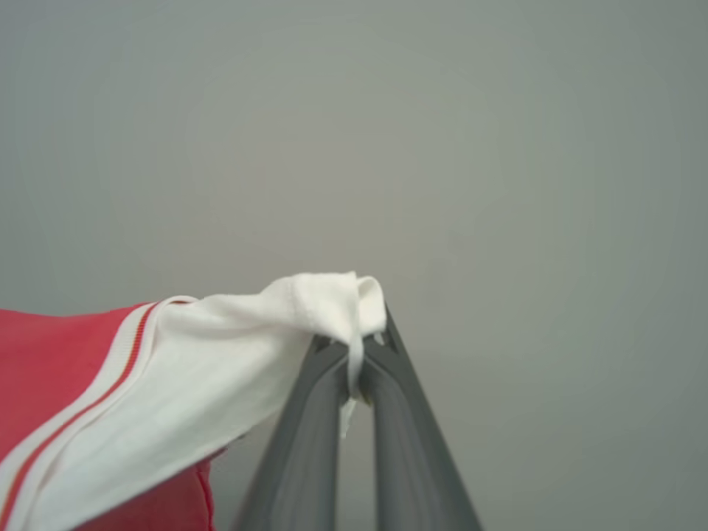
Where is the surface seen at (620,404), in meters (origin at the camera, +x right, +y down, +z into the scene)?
(0.282, 0.147, 0.383)

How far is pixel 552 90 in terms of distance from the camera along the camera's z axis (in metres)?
0.316

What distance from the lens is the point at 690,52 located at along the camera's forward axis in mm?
292

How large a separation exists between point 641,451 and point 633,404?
0.218ft

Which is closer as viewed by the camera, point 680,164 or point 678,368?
point 680,164

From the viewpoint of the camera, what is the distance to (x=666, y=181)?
323 millimetres

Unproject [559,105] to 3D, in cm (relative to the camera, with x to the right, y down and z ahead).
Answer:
(18.1, -14.1, 31.9)

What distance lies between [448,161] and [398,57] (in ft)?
0.334

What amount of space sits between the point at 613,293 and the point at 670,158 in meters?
0.131

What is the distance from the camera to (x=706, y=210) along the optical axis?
32.6cm

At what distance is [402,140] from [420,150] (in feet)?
0.062

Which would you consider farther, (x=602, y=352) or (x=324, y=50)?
(x=602, y=352)

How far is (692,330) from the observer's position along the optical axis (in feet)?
1.158

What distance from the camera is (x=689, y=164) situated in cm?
31.7

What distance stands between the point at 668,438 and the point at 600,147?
1.029ft

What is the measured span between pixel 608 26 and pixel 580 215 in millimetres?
159

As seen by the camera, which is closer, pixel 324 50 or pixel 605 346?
pixel 324 50

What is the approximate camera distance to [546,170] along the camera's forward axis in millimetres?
335

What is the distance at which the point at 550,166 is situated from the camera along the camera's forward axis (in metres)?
0.334

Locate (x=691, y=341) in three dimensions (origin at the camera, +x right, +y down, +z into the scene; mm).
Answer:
(333, 75, 355)

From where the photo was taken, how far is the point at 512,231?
0.354 meters
